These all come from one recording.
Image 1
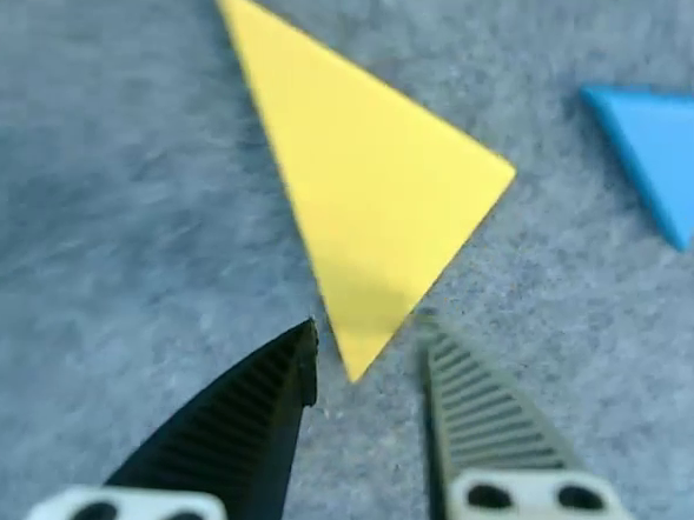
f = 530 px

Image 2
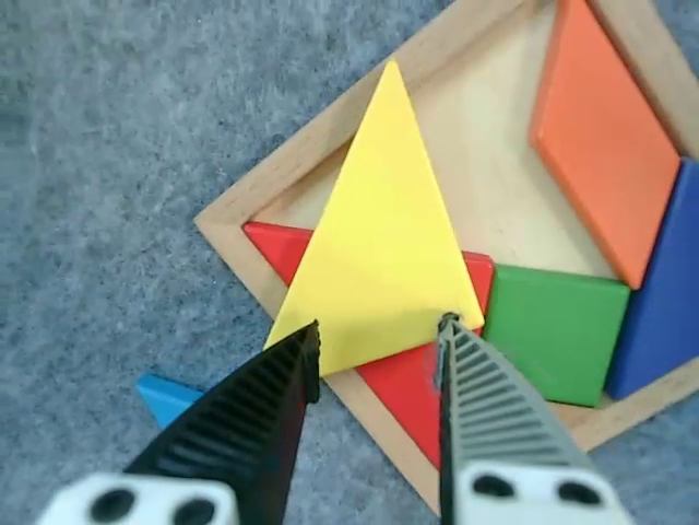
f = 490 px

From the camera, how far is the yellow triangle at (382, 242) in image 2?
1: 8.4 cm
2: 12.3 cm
2

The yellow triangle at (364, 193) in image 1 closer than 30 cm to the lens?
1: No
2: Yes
2

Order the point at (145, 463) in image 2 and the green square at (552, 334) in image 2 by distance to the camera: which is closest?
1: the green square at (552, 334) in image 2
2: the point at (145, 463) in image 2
2

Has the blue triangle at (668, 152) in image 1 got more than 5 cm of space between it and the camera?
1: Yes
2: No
1

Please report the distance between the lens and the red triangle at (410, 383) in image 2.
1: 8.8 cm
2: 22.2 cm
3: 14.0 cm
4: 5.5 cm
3

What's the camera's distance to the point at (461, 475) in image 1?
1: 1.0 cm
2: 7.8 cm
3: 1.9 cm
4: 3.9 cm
2

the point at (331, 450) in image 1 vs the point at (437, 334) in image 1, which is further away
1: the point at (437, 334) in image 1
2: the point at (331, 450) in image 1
2

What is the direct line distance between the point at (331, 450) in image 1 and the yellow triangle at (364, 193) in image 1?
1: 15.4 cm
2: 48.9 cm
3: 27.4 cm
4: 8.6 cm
4

